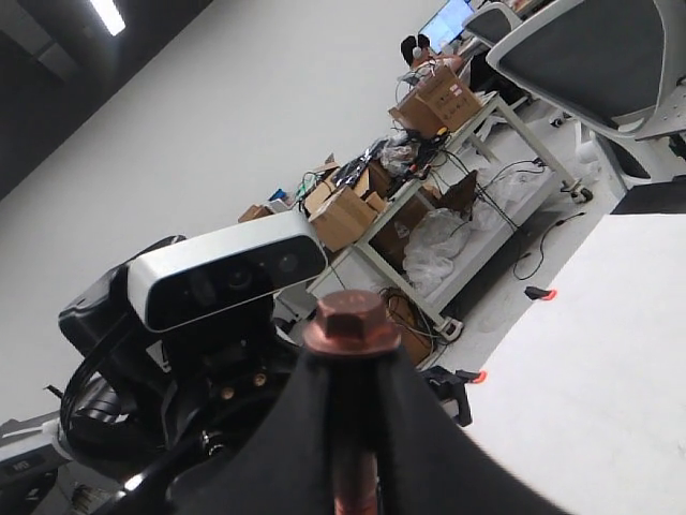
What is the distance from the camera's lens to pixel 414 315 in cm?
248.7

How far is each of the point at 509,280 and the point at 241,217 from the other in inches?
77.57

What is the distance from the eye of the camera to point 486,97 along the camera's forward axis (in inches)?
95.87

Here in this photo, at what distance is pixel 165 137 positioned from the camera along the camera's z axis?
3590 millimetres

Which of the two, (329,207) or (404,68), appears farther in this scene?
(404,68)

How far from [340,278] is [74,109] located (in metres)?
2.190

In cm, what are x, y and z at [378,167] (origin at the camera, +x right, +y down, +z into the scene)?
(15.1, -31.7, 248.5)

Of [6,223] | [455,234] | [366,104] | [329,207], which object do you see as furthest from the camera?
[366,104]

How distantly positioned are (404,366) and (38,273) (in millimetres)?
3876

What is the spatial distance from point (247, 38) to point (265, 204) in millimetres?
1181

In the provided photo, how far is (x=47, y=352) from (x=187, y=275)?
3.783 meters

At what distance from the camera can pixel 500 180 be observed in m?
2.601

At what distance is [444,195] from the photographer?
9.443 ft

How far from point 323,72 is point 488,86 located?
46.50 inches

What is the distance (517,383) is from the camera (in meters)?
0.675

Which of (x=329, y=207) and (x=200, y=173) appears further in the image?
(x=200, y=173)

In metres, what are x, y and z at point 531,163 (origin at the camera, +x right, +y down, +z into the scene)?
(0.935, -0.361, 2.676)

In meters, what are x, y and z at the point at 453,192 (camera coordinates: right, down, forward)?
(0.578, -0.228, 2.834)

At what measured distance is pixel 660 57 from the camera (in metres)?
1.122

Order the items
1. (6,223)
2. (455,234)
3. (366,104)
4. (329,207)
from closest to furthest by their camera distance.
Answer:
1. (329,207)
2. (455,234)
3. (6,223)
4. (366,104)

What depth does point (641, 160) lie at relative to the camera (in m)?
1.251

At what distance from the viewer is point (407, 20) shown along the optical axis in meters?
4.012

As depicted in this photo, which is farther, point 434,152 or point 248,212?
point 248,212
